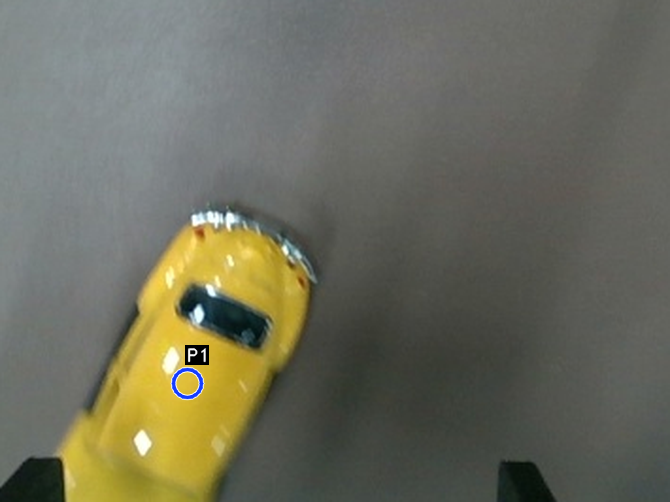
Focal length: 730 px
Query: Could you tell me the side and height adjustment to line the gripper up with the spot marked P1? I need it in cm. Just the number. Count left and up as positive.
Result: (2.4, 1.6)
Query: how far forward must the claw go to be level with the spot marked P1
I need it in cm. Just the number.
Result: 1.5
